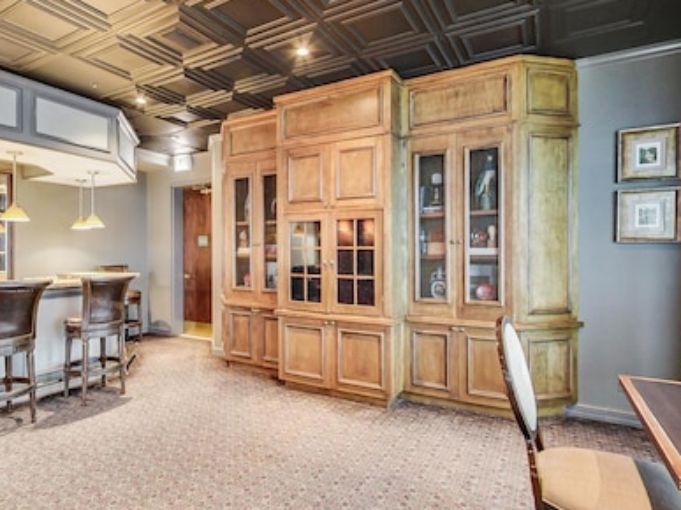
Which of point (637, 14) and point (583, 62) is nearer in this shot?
point (637, 14)

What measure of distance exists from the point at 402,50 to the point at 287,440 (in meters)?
3.06

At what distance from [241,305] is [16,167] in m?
3.45

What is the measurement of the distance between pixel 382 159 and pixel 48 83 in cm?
316

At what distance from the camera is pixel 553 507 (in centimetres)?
173

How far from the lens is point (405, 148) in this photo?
4.03 m

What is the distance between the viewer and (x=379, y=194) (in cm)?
386

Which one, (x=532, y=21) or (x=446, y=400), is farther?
(x=446, y=400)

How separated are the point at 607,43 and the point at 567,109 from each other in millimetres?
512

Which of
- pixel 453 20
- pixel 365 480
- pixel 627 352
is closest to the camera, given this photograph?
pixel 365 480

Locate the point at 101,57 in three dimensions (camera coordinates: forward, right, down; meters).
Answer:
(3.41, -1.95, -1.60)

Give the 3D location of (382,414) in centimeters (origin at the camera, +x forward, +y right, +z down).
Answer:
(373, 32, 131)

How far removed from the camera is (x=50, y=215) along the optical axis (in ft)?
19.7

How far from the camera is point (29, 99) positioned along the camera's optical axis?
3.72 meters

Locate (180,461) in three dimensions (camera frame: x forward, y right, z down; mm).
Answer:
(2737, -1032, 1314)

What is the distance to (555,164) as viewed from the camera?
3.74 metres

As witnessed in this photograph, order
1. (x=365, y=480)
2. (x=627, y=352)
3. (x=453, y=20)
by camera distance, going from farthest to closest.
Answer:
(x=627, y=352), (x=453, y=20), (x=365, y=480)

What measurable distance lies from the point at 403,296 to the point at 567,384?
145 centimetres

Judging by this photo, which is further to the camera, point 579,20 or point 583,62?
point 583,62

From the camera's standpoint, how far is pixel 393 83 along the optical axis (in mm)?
3884

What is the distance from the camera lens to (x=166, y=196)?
23.1ft

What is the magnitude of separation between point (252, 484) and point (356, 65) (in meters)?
3.25

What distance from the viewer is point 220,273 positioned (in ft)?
18.1
